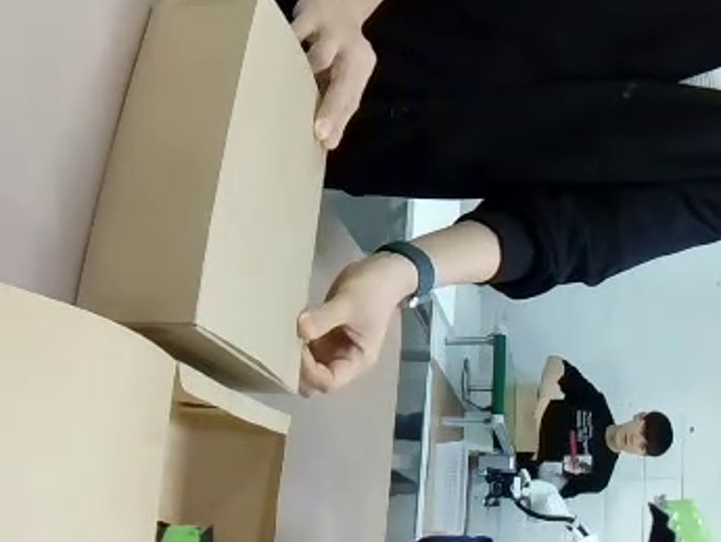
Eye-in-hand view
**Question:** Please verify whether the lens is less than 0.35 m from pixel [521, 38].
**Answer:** No.

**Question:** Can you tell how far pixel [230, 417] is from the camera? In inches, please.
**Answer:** I'd estimate 19.5 in.

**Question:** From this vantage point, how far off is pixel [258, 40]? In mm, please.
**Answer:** Estimated at 480 mm.

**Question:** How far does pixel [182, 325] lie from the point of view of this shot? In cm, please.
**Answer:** Estimated at 41.1 cm.

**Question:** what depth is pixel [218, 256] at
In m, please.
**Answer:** 0.432 m.

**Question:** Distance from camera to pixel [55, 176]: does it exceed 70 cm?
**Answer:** No.

